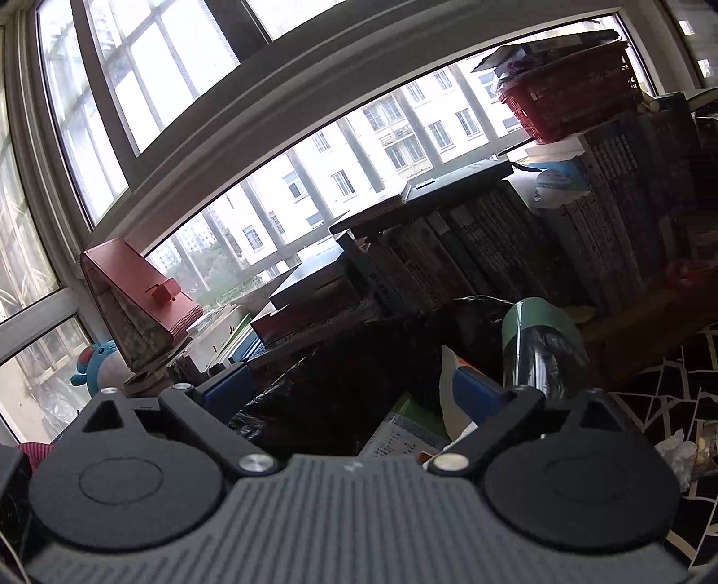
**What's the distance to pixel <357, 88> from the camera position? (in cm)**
43.4 cm.

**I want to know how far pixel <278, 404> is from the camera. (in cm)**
31.8 cm.

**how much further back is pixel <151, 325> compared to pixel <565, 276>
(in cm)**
10.6 cm.

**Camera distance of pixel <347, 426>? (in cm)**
33.8 cm.

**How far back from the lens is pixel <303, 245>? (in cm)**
63.7 cm.

